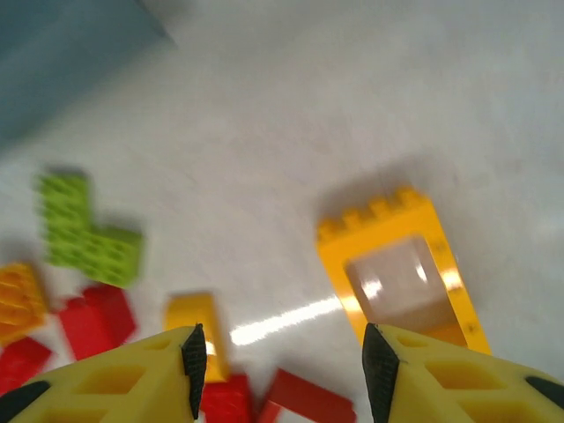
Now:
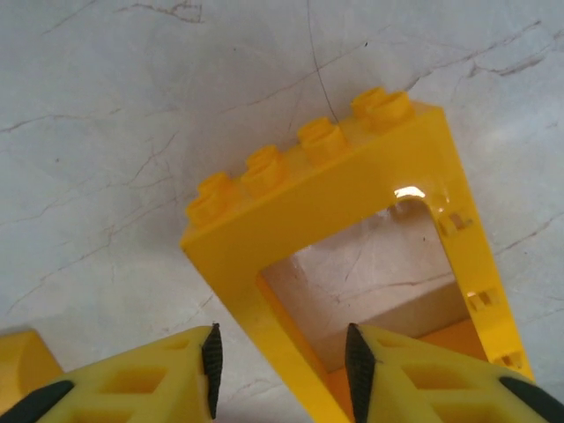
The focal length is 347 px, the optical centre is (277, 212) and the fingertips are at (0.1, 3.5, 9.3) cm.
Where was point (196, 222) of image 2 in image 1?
[321, 240]
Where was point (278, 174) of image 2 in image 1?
[358, 221]
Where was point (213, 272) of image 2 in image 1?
[328, 264]
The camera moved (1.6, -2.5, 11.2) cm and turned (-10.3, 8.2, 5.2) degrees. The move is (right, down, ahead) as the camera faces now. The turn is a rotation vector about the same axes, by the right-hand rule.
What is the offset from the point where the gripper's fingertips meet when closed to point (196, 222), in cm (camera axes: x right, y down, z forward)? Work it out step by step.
Same point in image 1: (321, 240)
Lens distortion: small
With the camera's turn undone = (321, 240) rotated by (10.3, -8.2, -5.2) degrees = (271, 176)
Shift in x = 271 - 196 = 75 px
Pixels from centre = 271 - 277 = -6 px
Depth = (focal length × move right - pixels from centre × move ahead) / shift = (347 × 1.6 - (-6) × 11.2) / 75 = (555.2 - (-67.2)) / 75 = 622.4 / 75 = 8.3 cm
Right of the camera = (x - centre x) × depth / focal length = (196 - 277) × 8.3 / 347 = -1.9 cm
Down from the camera = (y - centre y) × depth / focal length = (222 - 212) × 8.3 / 347 = 0.2 cm
Offset = (right, down, depth) - fingertips = (-1.9, 0.2, 8.3) - (0.1, 3.5, 9.3) = (-2.0, -3.3, -1.0) cm
Would the fingertips close on that exact spot? no
